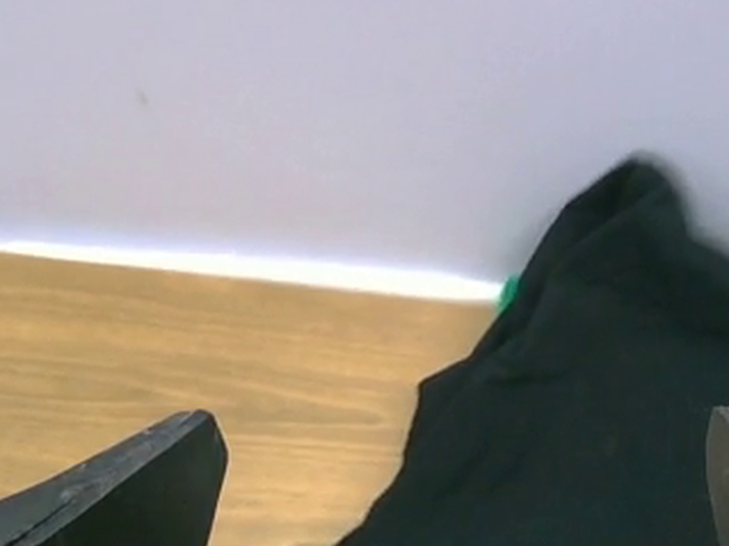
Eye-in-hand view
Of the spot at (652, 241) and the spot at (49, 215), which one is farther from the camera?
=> spot at (49, 215)
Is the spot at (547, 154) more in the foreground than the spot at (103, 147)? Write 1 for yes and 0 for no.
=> 1
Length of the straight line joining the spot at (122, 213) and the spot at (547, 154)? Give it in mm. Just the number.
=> 245
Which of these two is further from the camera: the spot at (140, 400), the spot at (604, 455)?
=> spot at (140, 400)
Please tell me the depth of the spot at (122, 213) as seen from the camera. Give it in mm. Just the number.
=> 510
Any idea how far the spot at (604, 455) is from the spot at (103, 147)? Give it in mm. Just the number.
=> 282
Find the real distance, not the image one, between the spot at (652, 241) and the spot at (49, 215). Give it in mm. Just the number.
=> 332
